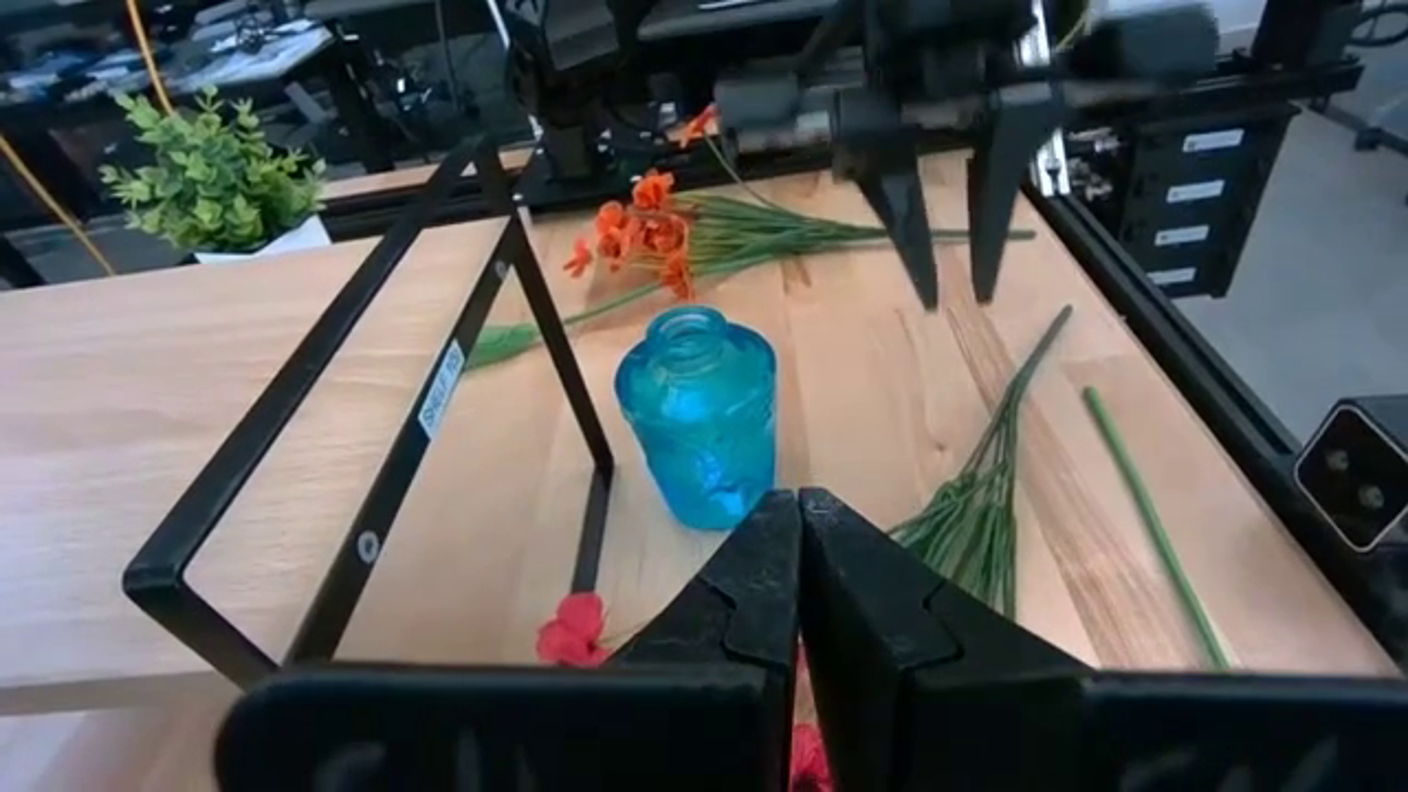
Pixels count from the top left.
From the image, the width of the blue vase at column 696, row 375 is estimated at 0.063 meters.
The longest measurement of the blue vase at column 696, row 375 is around 0.104 meters.
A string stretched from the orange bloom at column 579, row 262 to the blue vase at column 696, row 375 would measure 0.255 meters.
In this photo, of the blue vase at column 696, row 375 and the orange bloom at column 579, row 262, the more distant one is the orange bloom.
